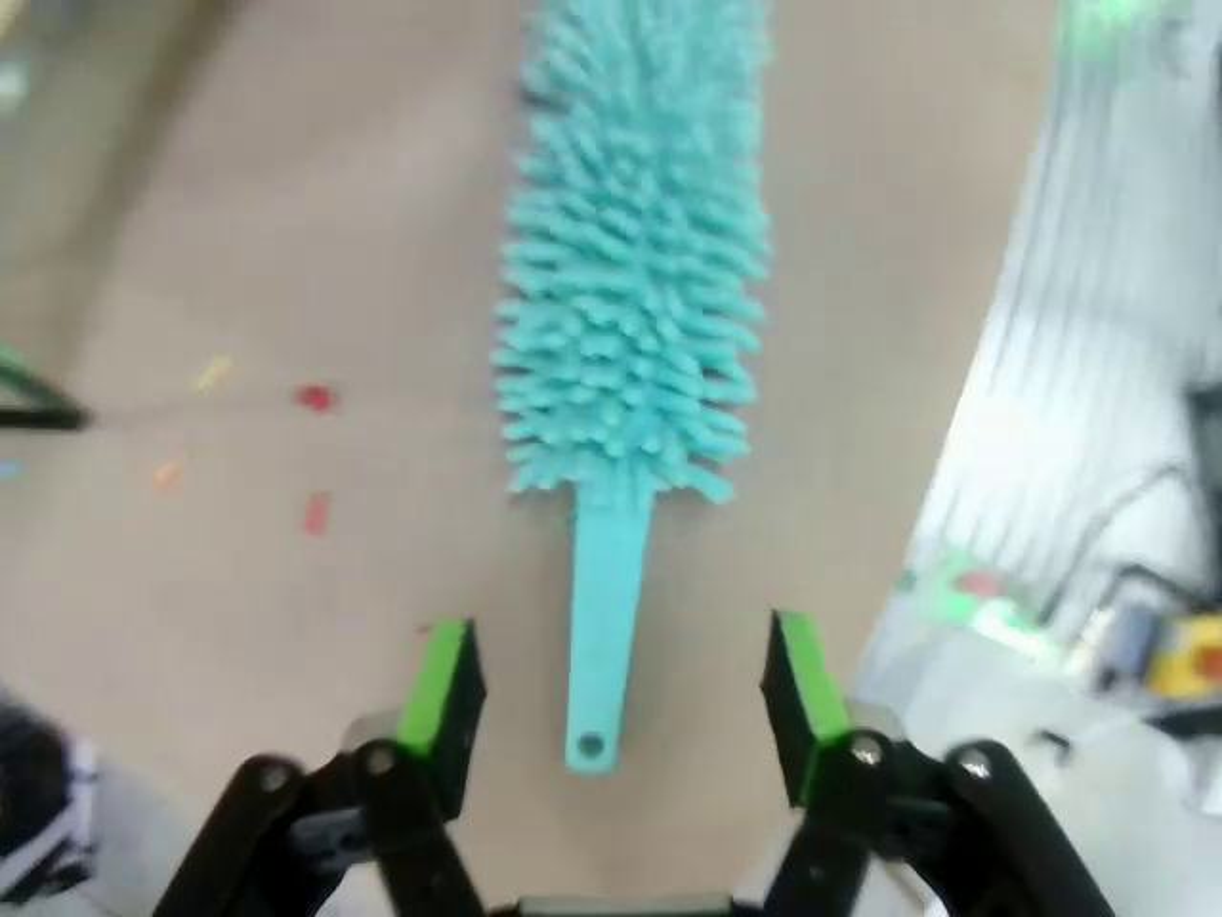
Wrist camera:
- width of the teal duster handle? No need to be exact. Reply in plain English.
- Maybe 0.03 metres.
- Can you tell how far the teal duster handle is from the camera? No need to be exact. Reply in plain English.
- About 0.30 metres.
